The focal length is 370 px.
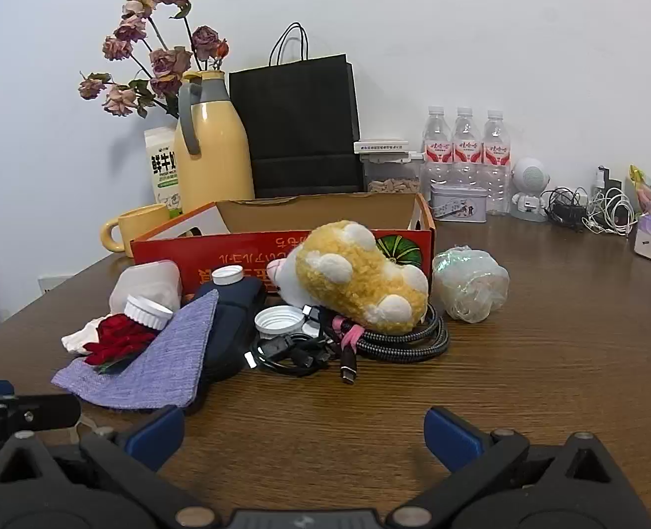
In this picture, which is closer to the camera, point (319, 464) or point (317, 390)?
point (319, 464)

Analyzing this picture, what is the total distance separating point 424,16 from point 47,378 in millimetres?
880

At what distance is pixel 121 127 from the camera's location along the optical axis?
0.86m

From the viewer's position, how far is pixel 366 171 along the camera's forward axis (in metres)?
0.69

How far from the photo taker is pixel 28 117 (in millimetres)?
895

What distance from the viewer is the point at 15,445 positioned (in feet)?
0.18

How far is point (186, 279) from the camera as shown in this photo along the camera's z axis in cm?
37.9

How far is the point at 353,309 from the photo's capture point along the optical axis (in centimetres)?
25.7

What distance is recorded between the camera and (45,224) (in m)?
1.02

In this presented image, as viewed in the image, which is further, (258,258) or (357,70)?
(357,70)

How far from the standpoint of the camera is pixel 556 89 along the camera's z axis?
0.63 m

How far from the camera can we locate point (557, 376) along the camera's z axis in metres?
0.22

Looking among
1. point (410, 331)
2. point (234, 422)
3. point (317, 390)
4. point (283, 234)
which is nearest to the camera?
point (234, 422)

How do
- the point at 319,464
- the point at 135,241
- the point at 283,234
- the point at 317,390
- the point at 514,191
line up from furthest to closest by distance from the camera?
the point at 514,191 → the point at 135,241 → the point at 283,234 → the point at 317,390 → the point at 319,464

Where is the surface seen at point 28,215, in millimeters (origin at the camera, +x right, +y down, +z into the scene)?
(-1080, -232, 1031)

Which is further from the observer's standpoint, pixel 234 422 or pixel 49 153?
pixel 49 153

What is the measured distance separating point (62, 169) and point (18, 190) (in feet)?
0.99

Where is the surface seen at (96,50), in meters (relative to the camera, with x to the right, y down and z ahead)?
(-0.639, -0.660, 0.789)

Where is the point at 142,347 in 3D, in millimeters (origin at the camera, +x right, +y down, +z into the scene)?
(-138, 59, 249)

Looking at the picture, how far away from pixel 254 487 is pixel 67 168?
118.1cm

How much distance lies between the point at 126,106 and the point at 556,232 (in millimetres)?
856

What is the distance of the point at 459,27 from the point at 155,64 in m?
0.61

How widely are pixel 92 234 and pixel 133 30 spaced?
69.7 cm
